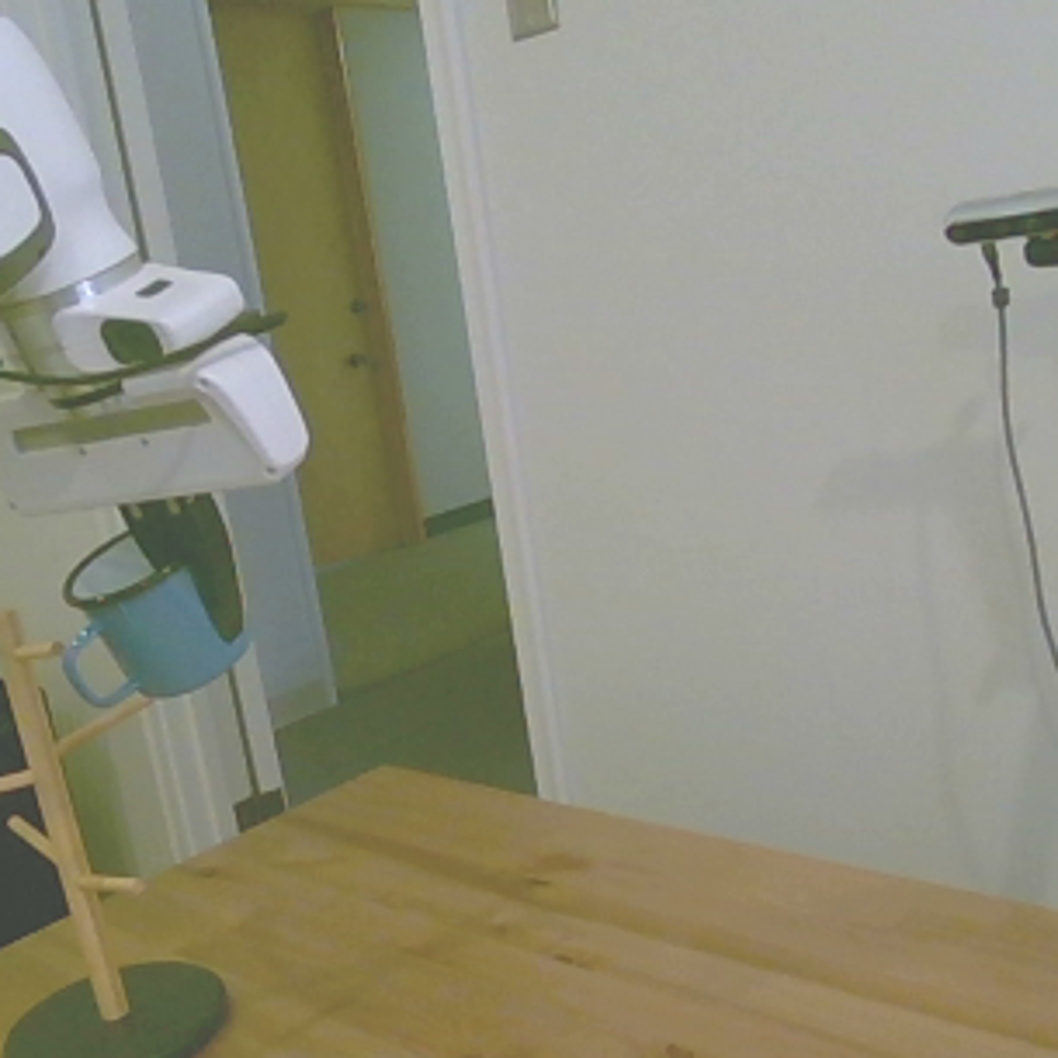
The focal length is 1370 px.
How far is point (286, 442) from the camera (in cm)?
71.2
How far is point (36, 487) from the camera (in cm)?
77.8
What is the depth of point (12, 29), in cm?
65.2
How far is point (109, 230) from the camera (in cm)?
69.2
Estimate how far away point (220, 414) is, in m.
0.704
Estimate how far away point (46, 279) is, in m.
0.671
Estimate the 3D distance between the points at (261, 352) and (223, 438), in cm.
4.9
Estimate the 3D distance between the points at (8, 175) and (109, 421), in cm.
15.0
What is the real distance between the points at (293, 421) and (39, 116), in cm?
18.5
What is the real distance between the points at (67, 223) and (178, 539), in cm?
18.2
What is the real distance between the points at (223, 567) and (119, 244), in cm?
18.8
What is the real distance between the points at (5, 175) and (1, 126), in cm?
2.8
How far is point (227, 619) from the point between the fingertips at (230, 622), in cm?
1.7
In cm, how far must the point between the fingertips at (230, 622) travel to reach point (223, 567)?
4.0
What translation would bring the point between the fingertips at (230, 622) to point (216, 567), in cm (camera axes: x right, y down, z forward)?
0.0, -3.2, -3.0
